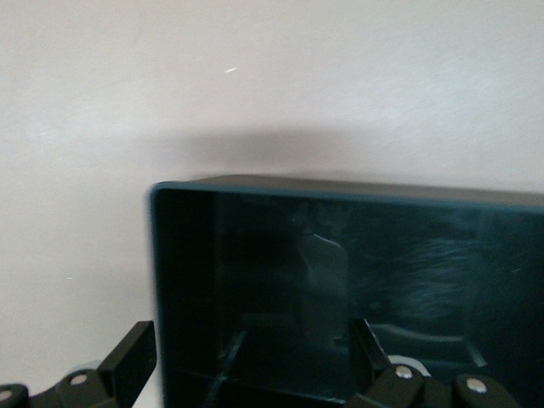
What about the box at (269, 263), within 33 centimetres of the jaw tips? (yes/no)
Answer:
yes
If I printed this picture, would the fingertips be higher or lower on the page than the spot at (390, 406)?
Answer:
higher
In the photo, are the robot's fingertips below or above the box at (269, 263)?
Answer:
below
